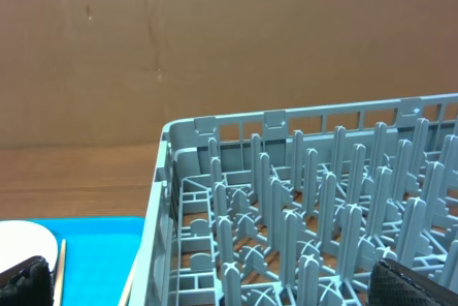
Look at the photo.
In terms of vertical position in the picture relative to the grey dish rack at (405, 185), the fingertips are further down.
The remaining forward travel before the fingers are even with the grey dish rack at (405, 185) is 28 cm.
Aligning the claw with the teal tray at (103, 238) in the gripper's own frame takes 13 cm left and 19 cm down.
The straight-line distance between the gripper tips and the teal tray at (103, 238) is 34 cm.
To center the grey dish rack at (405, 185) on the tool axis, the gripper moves 24 cm right and 14 cm down.
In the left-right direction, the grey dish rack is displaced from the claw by 24 cm right.
